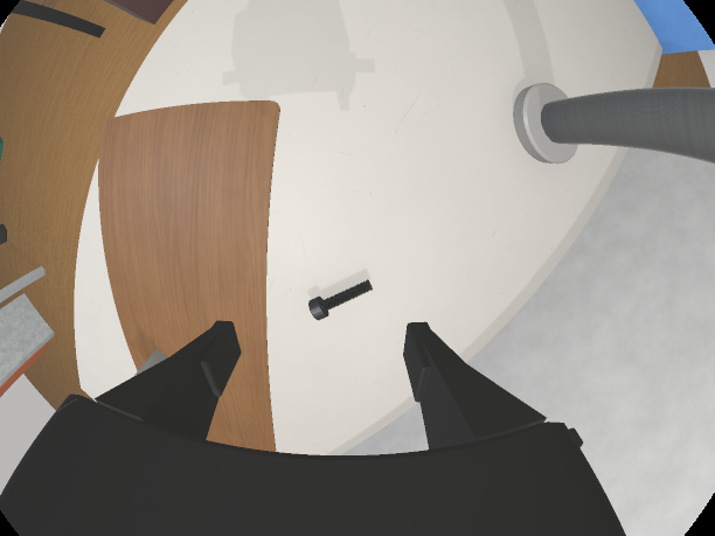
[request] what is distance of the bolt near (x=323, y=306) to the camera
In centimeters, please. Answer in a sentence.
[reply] The distance from the camera to the bolt near (x=323, y=306) is 26.2cm.
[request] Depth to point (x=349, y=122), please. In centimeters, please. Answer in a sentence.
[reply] Point (x=349, y=122) sits 21.4cm from the camera.
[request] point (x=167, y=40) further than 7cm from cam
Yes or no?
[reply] Yes.
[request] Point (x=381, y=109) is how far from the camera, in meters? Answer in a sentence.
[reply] Point (x=381, y=109) has a depth from the camera of 0.211m.
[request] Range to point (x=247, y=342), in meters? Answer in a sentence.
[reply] Along the camera's viewing axis, point (x=247, y=342) is 0.294m out.
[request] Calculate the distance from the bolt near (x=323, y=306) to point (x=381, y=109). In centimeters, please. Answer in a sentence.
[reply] In the real scene, the bolt near (x=323, y=306) and point (x=381, y=109) are separated by 19.8cm, point to point.
